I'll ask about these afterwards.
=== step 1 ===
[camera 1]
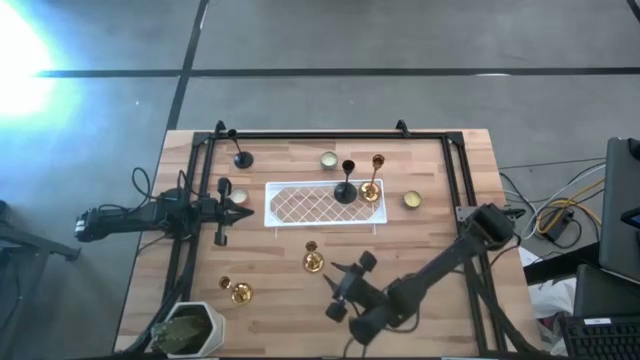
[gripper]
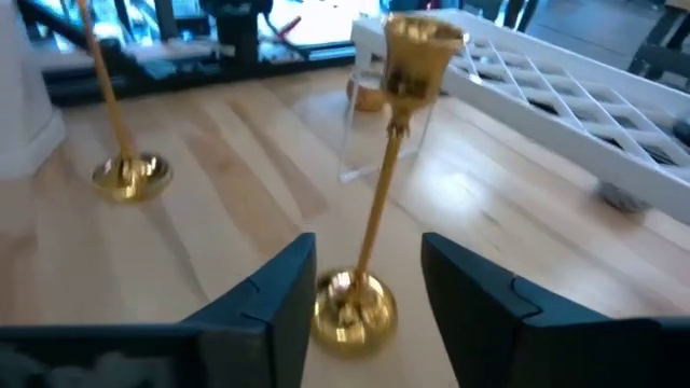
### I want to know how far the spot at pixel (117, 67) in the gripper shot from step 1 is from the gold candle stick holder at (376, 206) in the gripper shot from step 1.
38.9 centimetres

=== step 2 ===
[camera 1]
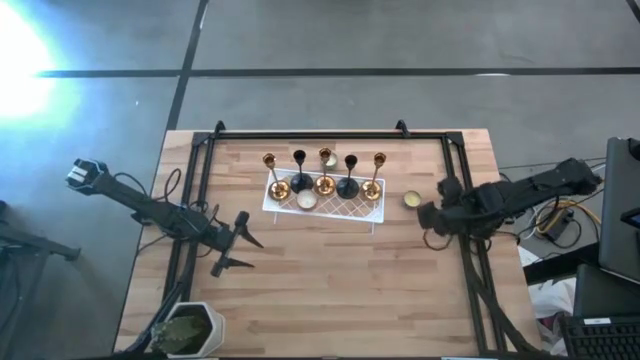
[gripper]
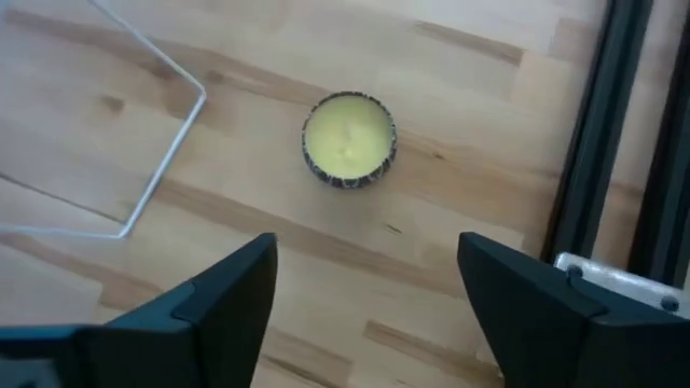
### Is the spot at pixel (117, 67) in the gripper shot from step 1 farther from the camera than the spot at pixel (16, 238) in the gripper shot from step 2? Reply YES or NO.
YES

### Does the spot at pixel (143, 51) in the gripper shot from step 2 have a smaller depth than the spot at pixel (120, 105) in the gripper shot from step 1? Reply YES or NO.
YES

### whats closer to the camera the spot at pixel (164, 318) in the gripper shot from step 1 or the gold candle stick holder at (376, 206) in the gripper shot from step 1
The gold candle stick holder at (376, 206) in the gripper shot from step 1

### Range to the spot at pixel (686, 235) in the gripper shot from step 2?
21.3 centimetres

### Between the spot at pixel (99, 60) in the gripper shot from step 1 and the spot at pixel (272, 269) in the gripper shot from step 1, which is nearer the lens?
The spot at pixel (272, 269) in the gripper shot from step 1

